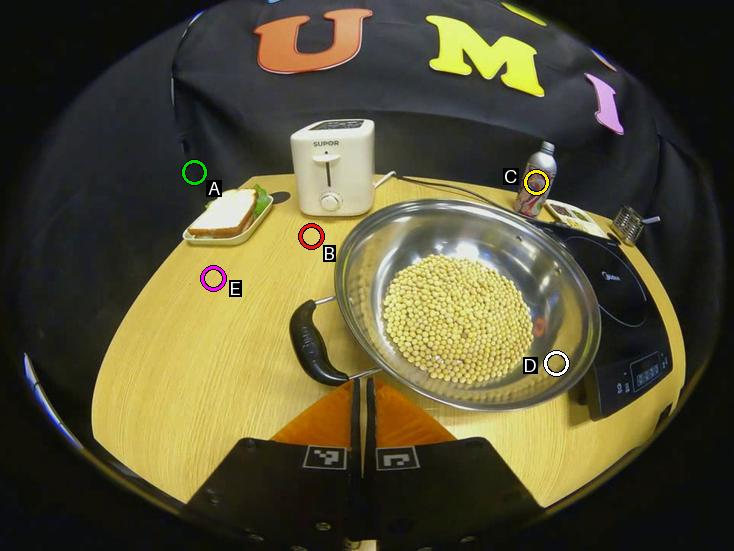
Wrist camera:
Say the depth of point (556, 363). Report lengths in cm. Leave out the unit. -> 15.9
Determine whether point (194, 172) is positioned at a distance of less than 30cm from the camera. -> no
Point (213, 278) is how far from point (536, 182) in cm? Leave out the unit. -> 57.4
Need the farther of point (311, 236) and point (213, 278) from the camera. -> point (311, 236)
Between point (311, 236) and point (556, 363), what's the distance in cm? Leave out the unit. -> 35.8
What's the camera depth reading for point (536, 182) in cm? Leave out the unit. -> 35.2
